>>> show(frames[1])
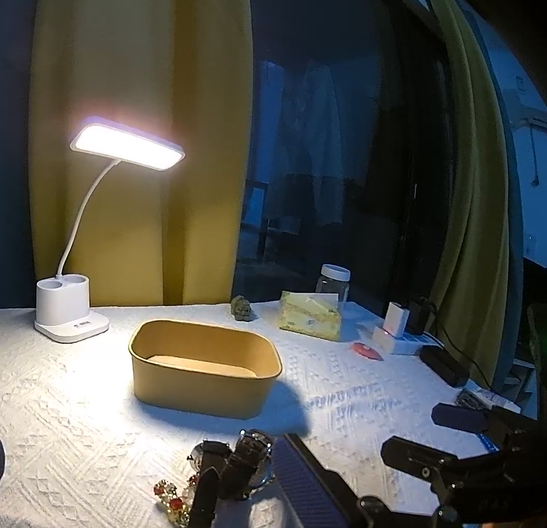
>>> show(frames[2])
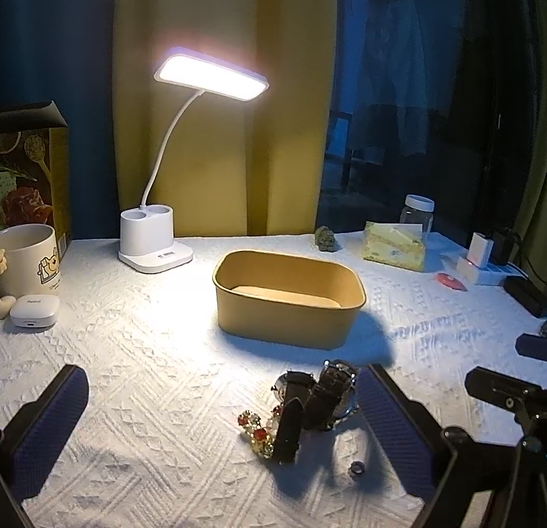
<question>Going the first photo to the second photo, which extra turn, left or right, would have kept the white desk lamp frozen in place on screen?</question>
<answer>right</answer>
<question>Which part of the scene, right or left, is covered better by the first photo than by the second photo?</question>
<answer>right</answer>
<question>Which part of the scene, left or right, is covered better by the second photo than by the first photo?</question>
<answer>left</answer>
